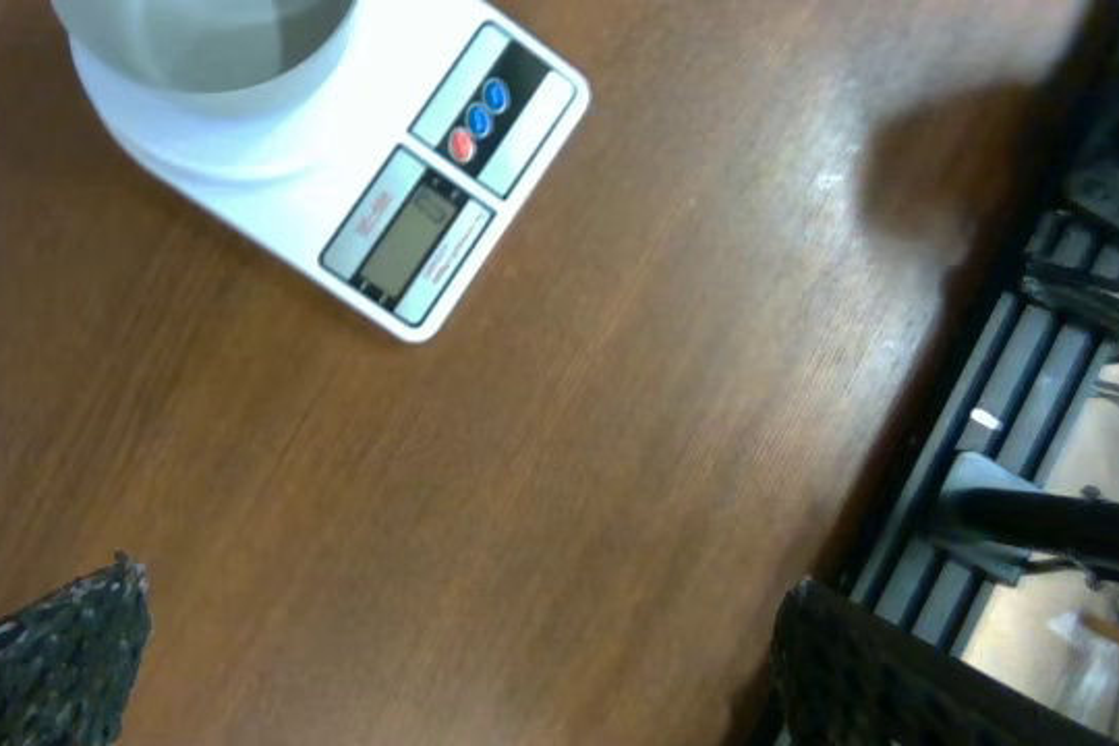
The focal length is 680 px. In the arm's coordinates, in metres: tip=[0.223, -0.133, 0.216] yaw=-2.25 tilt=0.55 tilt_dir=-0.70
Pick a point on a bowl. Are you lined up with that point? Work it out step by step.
Bowl: at (202, 42)
Where the gripper would land: (460, 489)
Offset right in the picture ≈ -0.115 m
Offset up in the picture ≈ 0.194 m
Picture right, in the arm's axes = (cos(yaw), sin(yaw)) = (cos(-2.25), sin(-2.25)) = (-0.628, -0.778)
Picture up, in the arm's axes = (-sin(yaw), cos(yaw)) = (0.778, -0.628)
Move = offset right × picture right + offset up × picture up = -0.115 × (-0.628, -0.778) + 0.194 × (0.778, -0.628) = (0.223, -0.032) m
New position = tip + move = (0.223, -0.133) + (0.223, -0.032) = (0.446, -0.165) m
Distance to move = √(0.223² + (-0.032)²) = 0.225 m
Lined up (within 0.02 m)? 0.225 ≥ 0.02, so no
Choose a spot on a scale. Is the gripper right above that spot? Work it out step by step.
Scale: at (427, 208)
Where the gripper would land: (460, 489)
Offset right in the picture ≈ -0.017 m
Offset up in the picture ≈ 0.130 m
Picture right, in the arm's axes = (cos(yaw), sin(yaw)) = (cos(-2.25), sin(-2.25)) = (-0.628, -0.778)
Picture up, in the arm's axes = (-sin(yaw), cos(yaw)) = (0.778, -0.628)
Move = offset right × picture right + offset up × picture up = -0.017 × (-0.628, -0.778) + 0.130 × (0.778, -0.628) = (0.112, -0.068) m
New position = tip + move = (0.223, -0.133) + (0.112, -0.068) = (0.335, -0.201) m
Distance to move = √(0.112² + (-0.068)²) = 0.131 m
Lined up (within 0.02 m)? 0.131 ≥ 0.02, so no
